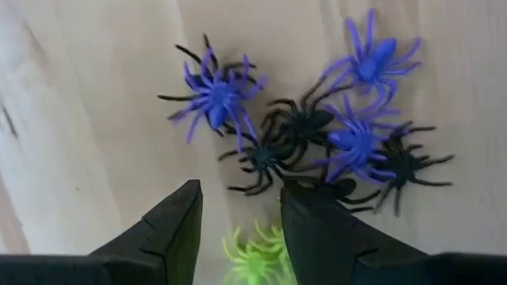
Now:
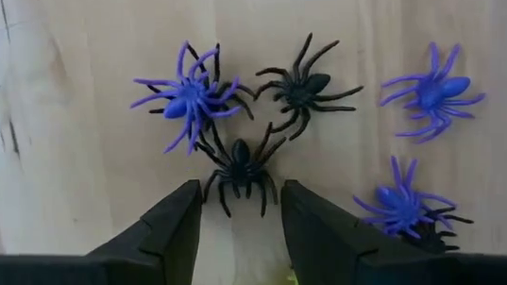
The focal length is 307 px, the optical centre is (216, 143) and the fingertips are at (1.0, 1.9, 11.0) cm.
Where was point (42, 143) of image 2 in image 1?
[36, 124]
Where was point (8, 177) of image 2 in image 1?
[12, 158]
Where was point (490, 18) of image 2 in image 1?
out of view
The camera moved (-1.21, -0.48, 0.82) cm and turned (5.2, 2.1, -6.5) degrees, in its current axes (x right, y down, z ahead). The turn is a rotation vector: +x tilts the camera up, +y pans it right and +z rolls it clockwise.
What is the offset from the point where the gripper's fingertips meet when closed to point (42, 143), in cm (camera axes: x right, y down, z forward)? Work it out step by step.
Match in image 1: (36, 124)
Lens distortion: small
Corrected for the turn = (36, 124) rotated by (-5.2, -2.1, 6.5) degrees = (23, 130)
Shift in x = 23 - 42 = -19 px
Pixels from centre = 23 - 216 = -193 px
Depth = (focal length * move right - pixels from centre * move ahead) / shift = (307 * (-1.21) - (-193) * 0.82) / (-19) = (-371.47 - (-158.26)) / (-19) = -213.21 / (-19) = 11.2 cm
Right of the camera = (x - centre x) * depth / focal length = (42 - 216) * 11.2 / 307 = -6.3 cm
Down from the camera = (y - centre y) * depth / focal length = (143 - 143) * 11.2 / 307 = 0.0 cm
From the fingertips = (right, down, depth) - fingertips = (-6.3, 0.0, 11.2) - (1.0, 1.9, 11.0) = (-7.3, -1.9, 0.2) cm
If I closed now, would that point be between the fingertips? no
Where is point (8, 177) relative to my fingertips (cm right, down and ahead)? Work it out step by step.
Match in image 1: (12, 158)
Lens distortion: small
Corrected for the turn = (12, 158) rotated by (-5.2, -2.1, 6.5) degrees = (-8, 162)
Shift in x = -8 - 8 = -16 px
Pixels from centre = -8 - 216 = -224 px
Depth = (focal length * move right - pixels from centre * move ahead) / shift = (307 * (-1.21) - (-224) * 0.82) / (-16) = (-371.47 - (-183.68)) / (-16) = -187.79 / (-16) = 11.7 cm
Right of the camera = (x - centre x) * depth / focal length = (8 - 216) * 11.7 / 307 = -7.9 cm
Down from the camera = (y - centre y) * depth / focal length = (177 - 143) * 11.7 / 307 = 1.3 cm
From the fingertips = (right, down, depth) - fingertips = (-7.9, 1.3, 11.7) - (1.0, 1.9, 11.0) = (-8.9, -0.6, 0.7) cm
If I closed now, would that point be between the fingertips? no
